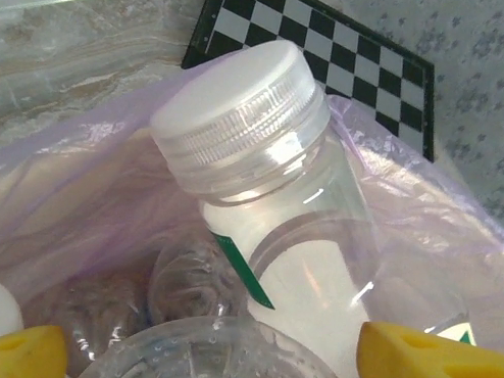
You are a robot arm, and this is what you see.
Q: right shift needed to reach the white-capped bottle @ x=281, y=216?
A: yes
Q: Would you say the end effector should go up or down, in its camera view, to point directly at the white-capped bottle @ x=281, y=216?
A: up
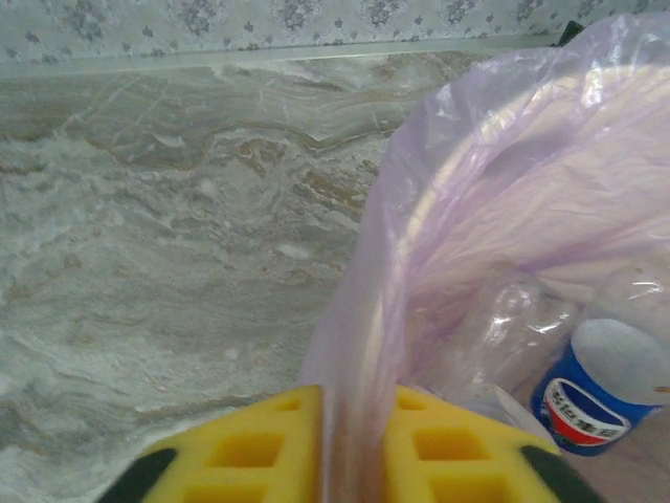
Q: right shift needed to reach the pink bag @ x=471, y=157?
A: yes
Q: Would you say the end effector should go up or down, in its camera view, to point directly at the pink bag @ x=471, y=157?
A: up
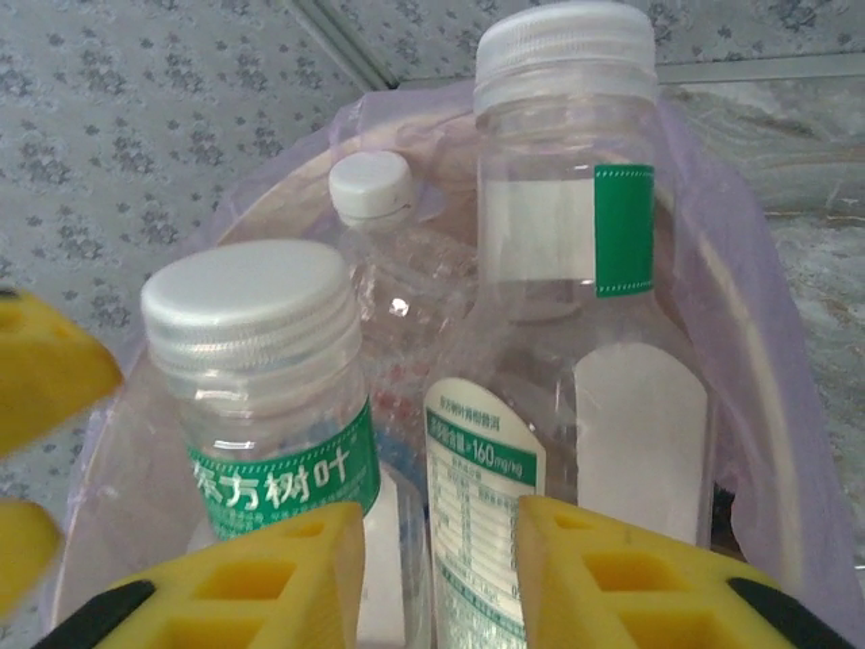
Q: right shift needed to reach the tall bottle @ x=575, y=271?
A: yes
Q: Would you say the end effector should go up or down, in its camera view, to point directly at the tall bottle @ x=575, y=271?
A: up
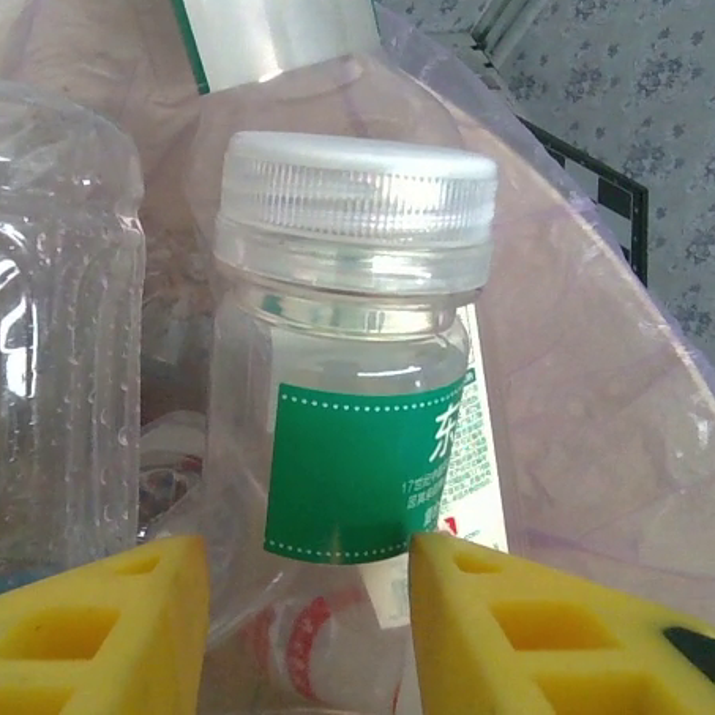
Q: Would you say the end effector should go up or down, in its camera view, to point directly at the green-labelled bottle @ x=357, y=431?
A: up
